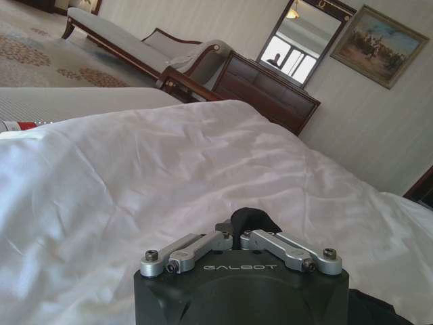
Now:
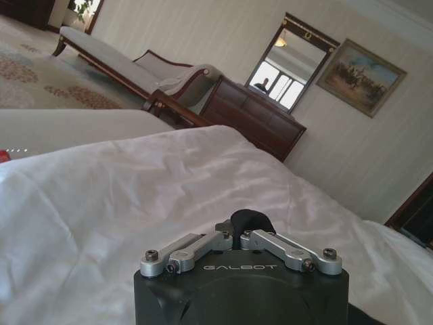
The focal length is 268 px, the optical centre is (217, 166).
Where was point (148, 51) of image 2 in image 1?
[156, 30]
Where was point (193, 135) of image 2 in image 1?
[209, 108]
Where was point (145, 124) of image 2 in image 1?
[159, 101]
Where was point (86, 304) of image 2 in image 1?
[126, 247]
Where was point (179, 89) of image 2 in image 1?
[190, 66]
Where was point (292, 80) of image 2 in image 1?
[304, 54]
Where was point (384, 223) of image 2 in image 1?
[402, 195]
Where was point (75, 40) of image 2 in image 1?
[83, 21]
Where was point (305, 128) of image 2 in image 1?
[319, 103]
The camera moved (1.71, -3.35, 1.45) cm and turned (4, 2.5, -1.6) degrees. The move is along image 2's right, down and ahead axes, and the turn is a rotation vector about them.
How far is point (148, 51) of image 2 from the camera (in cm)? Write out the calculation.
In image 1: (156, 30)
Lens distortion: small
Without the rotation = (156, 30) rotated by (-4, -2.5, 1.6) degrees = (149, 50)
Disparity in x = 149 - 148 = 1 px, too small to triangulate
Depth: about 352.7 cm
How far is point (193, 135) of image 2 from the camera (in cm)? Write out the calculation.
In image 1: (209, 108)
Lens distortion: small
Without the rotation = (209, 108) rotated by (-4, -2.5, 1.6) degrees = (199, 127)
Disparity in y = 127 - 135 = -8 px, too small to triangulate
Depth: about 96.0 cm
